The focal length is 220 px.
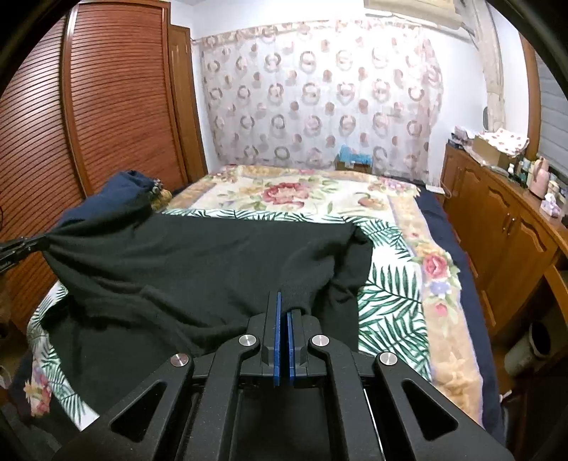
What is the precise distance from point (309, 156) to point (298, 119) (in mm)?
365

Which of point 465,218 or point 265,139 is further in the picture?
point 265,139

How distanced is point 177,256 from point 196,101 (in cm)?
213.2

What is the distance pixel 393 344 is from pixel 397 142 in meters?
1.859

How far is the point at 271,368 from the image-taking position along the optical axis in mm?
67

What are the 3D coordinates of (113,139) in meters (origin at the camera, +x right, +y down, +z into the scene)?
(-0.813, -0.489, 0.737)

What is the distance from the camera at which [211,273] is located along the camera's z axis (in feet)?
0.828

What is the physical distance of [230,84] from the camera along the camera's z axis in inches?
65.01

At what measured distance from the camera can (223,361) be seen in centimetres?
6.6

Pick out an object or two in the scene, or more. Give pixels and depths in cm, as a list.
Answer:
- black garment (185, 262): 26.6 cm

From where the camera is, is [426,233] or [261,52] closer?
[426,233]

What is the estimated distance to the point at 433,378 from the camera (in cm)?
33.9

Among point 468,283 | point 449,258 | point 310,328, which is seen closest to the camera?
point 310,328

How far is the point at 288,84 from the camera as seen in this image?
5.116 feet

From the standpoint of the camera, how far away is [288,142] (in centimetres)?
188.1

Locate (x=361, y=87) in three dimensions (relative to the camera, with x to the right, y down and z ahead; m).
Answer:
(0.633, -1.262, 1.412)

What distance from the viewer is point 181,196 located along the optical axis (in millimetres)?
1070

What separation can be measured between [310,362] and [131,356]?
7.20 inches
